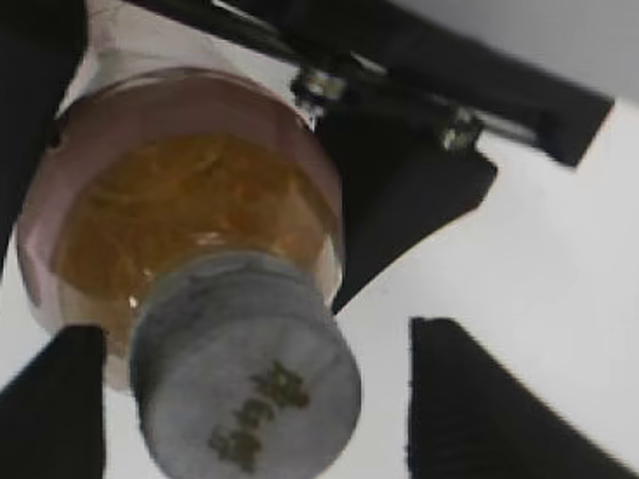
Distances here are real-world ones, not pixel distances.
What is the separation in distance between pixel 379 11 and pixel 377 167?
5.1cm

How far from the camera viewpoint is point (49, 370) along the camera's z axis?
10.0cm

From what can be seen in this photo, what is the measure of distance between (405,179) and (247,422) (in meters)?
0.076

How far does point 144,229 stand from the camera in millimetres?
132

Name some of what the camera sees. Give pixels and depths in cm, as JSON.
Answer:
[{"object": "cap", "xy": [245, 377], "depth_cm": 10.5}]

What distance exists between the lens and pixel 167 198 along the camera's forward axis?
134mm

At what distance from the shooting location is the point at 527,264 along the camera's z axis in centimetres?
38.1

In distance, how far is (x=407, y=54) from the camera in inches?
5.79

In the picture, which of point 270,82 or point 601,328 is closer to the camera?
point 270,82

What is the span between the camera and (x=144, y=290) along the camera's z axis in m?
0.129

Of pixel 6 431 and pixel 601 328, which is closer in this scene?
pixel 6 431

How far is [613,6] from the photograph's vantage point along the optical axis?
0.082 meters

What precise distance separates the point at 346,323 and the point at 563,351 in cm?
10.9

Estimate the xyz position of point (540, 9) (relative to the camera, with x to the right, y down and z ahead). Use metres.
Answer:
(0.021, -0.022, 0.081)

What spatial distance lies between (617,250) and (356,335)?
12.6 centimetres

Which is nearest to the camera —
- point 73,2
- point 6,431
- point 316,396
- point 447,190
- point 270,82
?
point 6,431

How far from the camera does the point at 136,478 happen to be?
0.354m

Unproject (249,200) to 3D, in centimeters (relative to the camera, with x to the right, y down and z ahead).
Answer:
(-1.1, -0.6, 13.7)
